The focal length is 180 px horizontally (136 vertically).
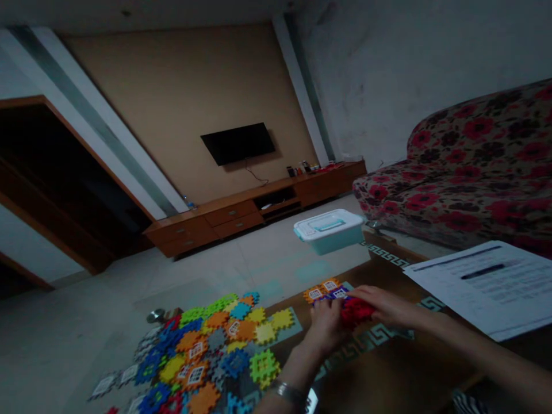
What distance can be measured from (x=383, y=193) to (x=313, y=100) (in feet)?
6.159

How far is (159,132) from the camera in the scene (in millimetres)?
1873

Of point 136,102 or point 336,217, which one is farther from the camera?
point 136,102

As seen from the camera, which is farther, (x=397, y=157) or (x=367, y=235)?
(x=397, y=157)

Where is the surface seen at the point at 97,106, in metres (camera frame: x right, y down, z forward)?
(-1.397, -1.043, 1.473)

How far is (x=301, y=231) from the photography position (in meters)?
0.709

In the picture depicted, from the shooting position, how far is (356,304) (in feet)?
1.417

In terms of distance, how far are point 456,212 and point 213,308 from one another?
44.39 inches

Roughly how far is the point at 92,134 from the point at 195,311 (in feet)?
6.786

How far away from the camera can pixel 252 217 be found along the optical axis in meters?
2.032

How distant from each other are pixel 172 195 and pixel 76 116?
3.557ft

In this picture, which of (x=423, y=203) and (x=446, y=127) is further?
(x=446, y=127)

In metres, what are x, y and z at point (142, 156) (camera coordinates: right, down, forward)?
(-1.306, -0.658, 1.843)

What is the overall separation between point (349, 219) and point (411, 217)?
617 millimetres

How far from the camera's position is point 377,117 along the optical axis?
1851 millimetres

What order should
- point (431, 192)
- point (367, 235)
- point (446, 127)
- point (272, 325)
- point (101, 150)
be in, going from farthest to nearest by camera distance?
point (101, 150) → point (446, 127) → point (431, 192) → point (367, 235) → point (272, 325)

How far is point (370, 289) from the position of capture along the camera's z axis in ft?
1.260

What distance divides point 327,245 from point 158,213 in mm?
2070

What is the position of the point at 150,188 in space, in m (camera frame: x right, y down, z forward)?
(-1.311, -0.257, 1.981)

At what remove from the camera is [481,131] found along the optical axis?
99.7cm

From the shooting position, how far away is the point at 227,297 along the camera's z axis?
2.046ft

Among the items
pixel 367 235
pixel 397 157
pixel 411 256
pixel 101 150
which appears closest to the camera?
pixel 411 256

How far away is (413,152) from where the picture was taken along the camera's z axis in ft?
4.545
